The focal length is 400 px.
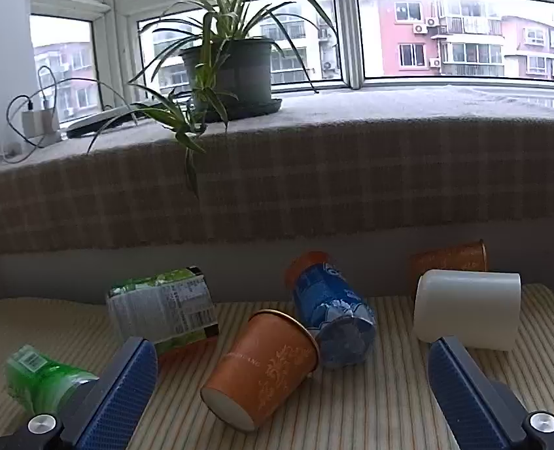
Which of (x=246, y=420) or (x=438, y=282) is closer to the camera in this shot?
(x=246, y=420)

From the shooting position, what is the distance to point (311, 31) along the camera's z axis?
110.0cm

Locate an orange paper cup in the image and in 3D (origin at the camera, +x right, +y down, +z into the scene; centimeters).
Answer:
(265,371), at (-0.9, 10.7, 28.3)

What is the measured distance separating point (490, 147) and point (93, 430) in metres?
0.467

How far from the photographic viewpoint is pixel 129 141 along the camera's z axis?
0.497 meters

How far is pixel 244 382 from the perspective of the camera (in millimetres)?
273

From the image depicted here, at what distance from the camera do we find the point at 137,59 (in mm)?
1145

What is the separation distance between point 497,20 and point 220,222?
44.20 inches

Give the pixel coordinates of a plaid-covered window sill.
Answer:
(275, 178)

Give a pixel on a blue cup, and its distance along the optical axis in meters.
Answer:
(332, 310), 0.329 meters

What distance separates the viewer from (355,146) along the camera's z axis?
1.425 ft

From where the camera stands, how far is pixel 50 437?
0.063 meters

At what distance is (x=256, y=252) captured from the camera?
49.3 cm

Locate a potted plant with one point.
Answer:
[226,76]

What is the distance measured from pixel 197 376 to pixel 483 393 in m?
0.319

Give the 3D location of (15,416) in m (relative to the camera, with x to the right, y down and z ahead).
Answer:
(-0.258, 0.184, 0.299)

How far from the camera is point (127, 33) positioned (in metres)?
1.091

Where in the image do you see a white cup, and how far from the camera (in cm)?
(468, 310), 31.5 cm

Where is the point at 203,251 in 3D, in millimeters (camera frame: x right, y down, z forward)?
(-92, 33, 502)

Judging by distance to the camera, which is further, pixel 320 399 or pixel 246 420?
pixel 320 399

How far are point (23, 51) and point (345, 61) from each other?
0.853 metres

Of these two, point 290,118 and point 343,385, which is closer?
point 343,385
